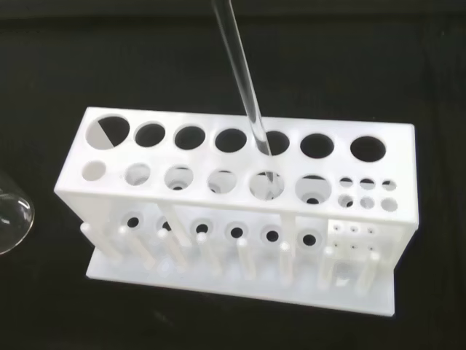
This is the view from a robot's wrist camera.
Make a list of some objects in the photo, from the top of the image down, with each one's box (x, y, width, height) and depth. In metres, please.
- white test tube rack: [55, 108, 363, 208], 0.277 m
- clear glass flask: [0, 171, 35, 83], 0.382 m

